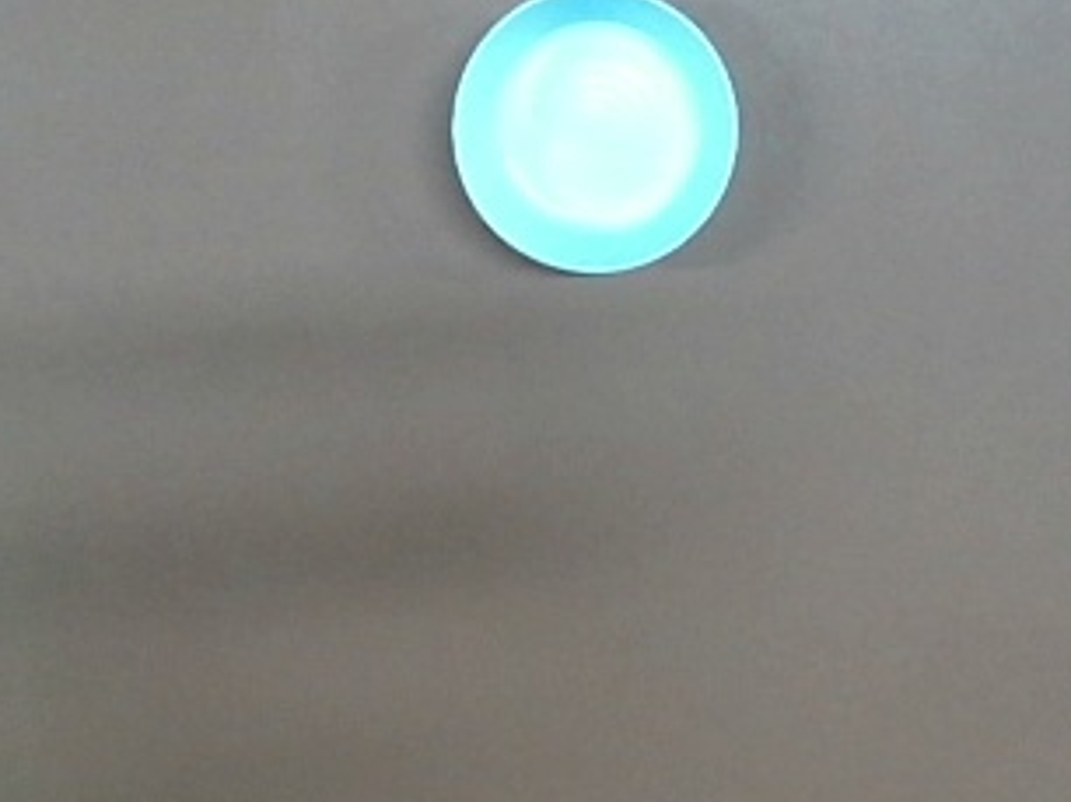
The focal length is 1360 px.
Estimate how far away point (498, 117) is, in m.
0.597
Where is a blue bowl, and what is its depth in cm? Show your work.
Position in the image: (600, 134)
Edges: (449, 131), (740, 131)
Span in the image = 740 - 449 = 291 px
Actual span: about 12.6 cm
Depth = focal length * actual span / span in the image = 1360 * 12.6 / 291 = 58.9 cm
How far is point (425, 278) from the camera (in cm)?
62.8
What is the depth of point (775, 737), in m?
0.671
